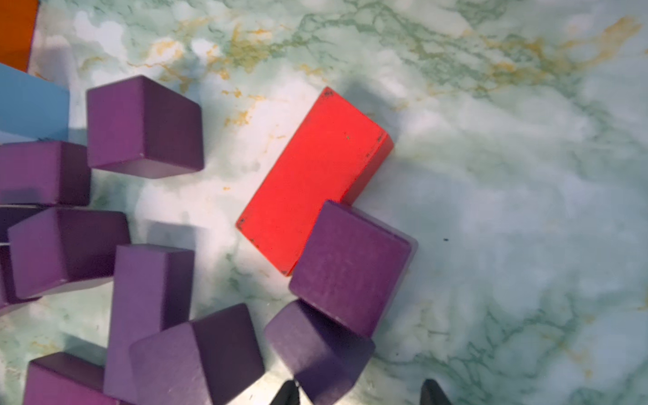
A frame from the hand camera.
**Question:** How far into the scene is the purple cube located at (318, 358), counting from the camera?
(A) 56 mm
(B) 90 mm
(C) 146 mm
(D) 236 mm
**Answer:** B

**Question:** How much distance lies between the surface at (87, 290) and the surface at (589, 186), point to point?
(A) 24 mm
(B) 108 mm
(C) 51 mm
(D) 227 mm
**Answer:** D

**Question:** does the surface at (589, 186) exceed 200 mm in distance from the camera
(A) No
(B) Yes
**Answer:** A

